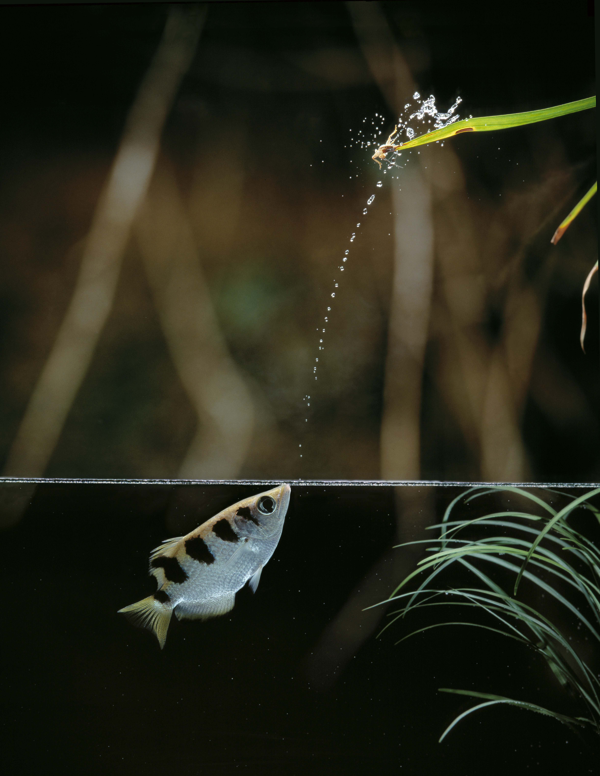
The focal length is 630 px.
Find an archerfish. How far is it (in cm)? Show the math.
Location: (212, 563)
Edge pixels: (139, 625), (289, 489)
Apparent span = √((289 - 139)² + (625 - 489)²) = 202 px
Physical span ≈ 13.4 cm
Depth = focal length × physical span / apparent span = 630 × 13.4 / 202 = 41.8 cm
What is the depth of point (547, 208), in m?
0.431
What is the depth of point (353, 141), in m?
0.429
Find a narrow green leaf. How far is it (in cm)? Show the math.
Location: (497, 122)
Edge pixels: (373, 157), (595, 102)
Apparent span = √((595 - 373)² + (157 - 102)²) = 229 px
Physical span ≈ 15.1 cm
Depth = focal length × physical span / apparent span = 630 × 15.1 / 229 = 41.5 cm
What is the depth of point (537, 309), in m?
0.428
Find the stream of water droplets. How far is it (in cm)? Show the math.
Location: (391, 163)
Edge pixels: (301, 455), (416, 92)
Apparent span = √((416 - 301)² + (455 - 92)²) = 381 px
Physical span ≈ 25.9 cm
Depth = focal length × physical span / apparent span = 630 × 25.9 / 381 = 42.8 cm
